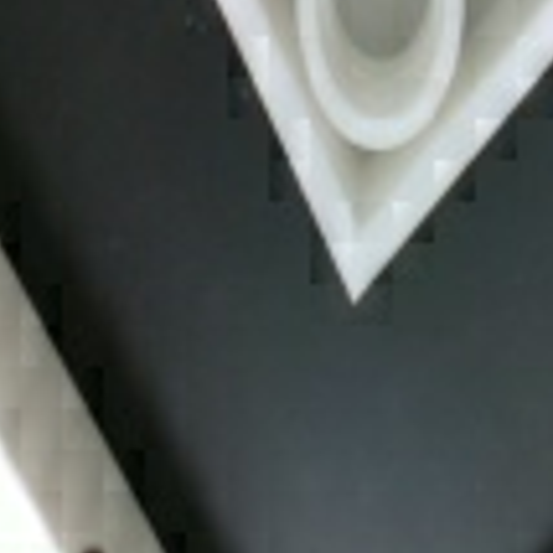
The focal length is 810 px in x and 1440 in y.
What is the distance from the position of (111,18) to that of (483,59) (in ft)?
0.281

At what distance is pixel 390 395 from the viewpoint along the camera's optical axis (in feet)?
0.673

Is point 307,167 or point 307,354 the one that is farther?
point 307,354

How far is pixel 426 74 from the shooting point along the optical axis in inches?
6.30

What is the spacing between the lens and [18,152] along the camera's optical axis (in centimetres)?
20.2

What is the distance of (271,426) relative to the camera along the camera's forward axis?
210 mm

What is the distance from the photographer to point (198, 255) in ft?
0.666

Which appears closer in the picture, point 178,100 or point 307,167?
point 307,167

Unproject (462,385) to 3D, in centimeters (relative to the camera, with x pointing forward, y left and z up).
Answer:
(20.2, -4.7, -1.6)

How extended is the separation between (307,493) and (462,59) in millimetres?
77

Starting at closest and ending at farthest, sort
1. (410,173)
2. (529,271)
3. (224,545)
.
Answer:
(410,173), (529,271), (224,545)

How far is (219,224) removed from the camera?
201 mm

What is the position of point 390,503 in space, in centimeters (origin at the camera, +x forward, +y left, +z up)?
(21.1, -2.9, -3.3)

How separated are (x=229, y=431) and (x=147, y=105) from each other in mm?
50

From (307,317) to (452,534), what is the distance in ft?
0.165

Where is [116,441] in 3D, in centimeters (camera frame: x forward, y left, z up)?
(21.5, 3.9, -2.3)

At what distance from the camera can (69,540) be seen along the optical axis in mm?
191

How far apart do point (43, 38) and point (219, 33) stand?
40 millimetres

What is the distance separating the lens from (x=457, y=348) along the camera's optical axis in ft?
0.658

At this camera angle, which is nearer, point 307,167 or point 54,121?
point 307,167

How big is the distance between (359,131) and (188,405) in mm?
71

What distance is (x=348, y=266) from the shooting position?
166 mm

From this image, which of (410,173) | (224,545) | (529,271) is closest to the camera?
(410,173)
